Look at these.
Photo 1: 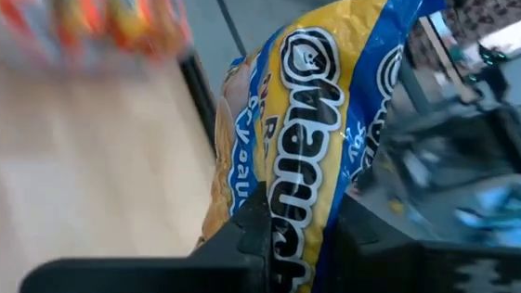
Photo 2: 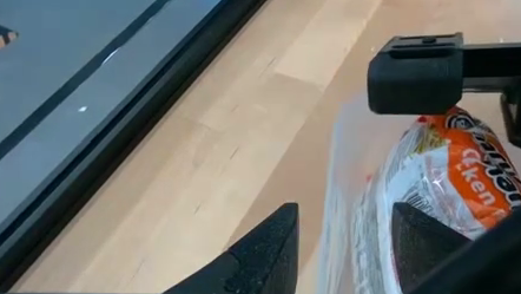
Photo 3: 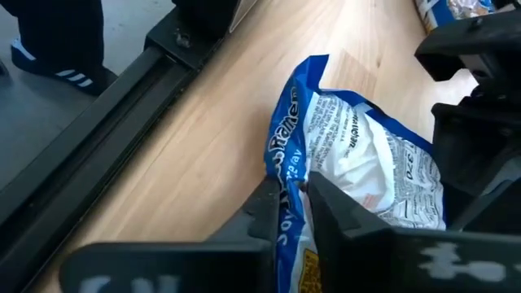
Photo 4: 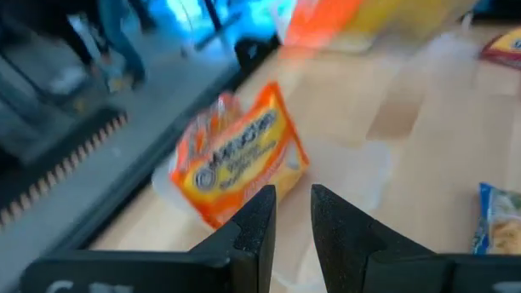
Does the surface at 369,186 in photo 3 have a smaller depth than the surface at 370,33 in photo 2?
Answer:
yep
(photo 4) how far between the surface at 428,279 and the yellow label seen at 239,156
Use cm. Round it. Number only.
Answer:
22
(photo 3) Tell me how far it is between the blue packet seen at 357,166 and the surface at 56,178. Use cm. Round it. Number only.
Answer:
11
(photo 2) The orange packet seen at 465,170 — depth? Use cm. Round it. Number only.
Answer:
12
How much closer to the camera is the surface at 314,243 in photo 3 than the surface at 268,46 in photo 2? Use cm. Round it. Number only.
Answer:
23
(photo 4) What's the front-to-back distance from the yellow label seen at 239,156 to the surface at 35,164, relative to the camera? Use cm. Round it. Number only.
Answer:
190
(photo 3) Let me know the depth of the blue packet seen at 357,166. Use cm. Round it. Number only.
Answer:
11
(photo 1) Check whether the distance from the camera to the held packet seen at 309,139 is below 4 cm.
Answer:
nope
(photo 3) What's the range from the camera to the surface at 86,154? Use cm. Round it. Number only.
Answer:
8
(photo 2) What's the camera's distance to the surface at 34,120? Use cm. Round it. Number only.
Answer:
167
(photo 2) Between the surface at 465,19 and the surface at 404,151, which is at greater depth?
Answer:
surface at 465,19
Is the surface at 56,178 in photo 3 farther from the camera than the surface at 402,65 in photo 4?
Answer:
nope
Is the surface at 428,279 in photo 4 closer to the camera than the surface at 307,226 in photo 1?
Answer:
yep
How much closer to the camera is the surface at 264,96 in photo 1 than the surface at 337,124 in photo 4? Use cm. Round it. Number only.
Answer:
28
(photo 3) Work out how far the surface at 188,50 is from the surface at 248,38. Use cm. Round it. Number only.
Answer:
4
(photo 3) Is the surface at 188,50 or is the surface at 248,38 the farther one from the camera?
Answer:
surface at 248,38
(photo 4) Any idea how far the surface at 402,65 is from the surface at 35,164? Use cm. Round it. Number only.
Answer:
264
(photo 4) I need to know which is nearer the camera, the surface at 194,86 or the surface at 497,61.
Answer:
surface at 497,61
